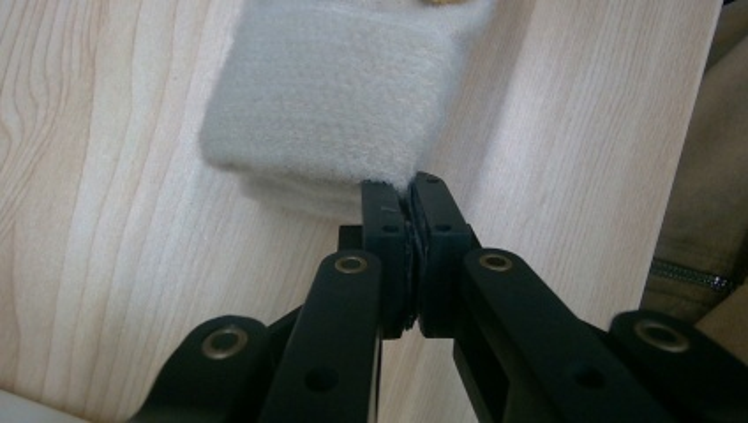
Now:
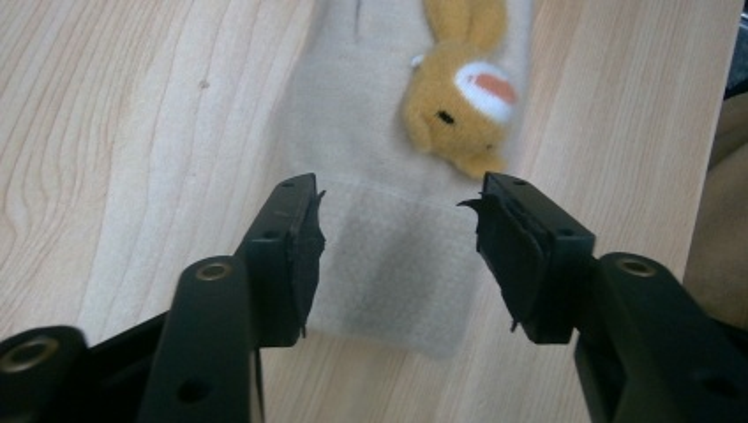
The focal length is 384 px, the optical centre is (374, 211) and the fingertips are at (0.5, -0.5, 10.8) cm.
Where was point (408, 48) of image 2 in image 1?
out of view
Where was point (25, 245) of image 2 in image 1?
[20, 149]
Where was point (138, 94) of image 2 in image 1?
[116, 2]
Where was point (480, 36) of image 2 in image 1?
out of view
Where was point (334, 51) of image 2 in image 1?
out of view
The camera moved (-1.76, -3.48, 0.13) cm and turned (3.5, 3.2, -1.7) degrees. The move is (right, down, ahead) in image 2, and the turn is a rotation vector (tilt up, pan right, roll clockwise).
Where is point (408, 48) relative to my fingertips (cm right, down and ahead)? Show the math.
In image 1: out of view, so can't triangulate
Depth by eye ≈ 14.9 cm
Right of the camera = (x - centre x) × depth / focal length = (408 - 374) × 14.9 / 384 = 1.3 cm
Down from the camera = (y - centre y) × depth / focal length = (48 - 211) × 14.9 / 384 = -6.3 cm
From the fingertips = (right, down, depth) - fingertips = (1.3, -6.3, 14.9) - (0.5, -0.5, 10.8) = (0.8, -5.8, 4.1) cm
Would the fingertips close on that exact spot? no
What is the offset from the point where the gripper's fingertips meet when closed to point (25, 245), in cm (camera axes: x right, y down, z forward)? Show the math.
In image 1: (20, 149)
Lens distortion: small
Without the rotation = (20, 149) rotated by (-3.5, -3.2, 1.7) degrees = (-17, 159)
Parallax in y = 159 - 245 = -86 px
Pixels from centre = 159 - 211 = -52 px
Depth = (focal length × move down - pixels from centre × move ahead) / parallax = (384 × (-3.48) - (-52) × 0.13) / (-86) = (-1336.32 - (-6.76)) / (-86) = -1329.56 / (-86) = 15.5 cm
Right of the camera = (x - centre x) × depth / focal length = (25 - 374) × 15.5 / 384 = -14.1 cm
Down from the camera = (y - centre y) × depth / focal length = (245 - 211) × 15.5 / 384 = 1.4 cm
From the fingertips = (right, down, depth) - fingertips = (-14.1, 1.4, 15.5) - (0.5, -0.5, 10.8) = (-14.6, 1.9, 4.7) cm
Would the fingertips close on that exact spot? no
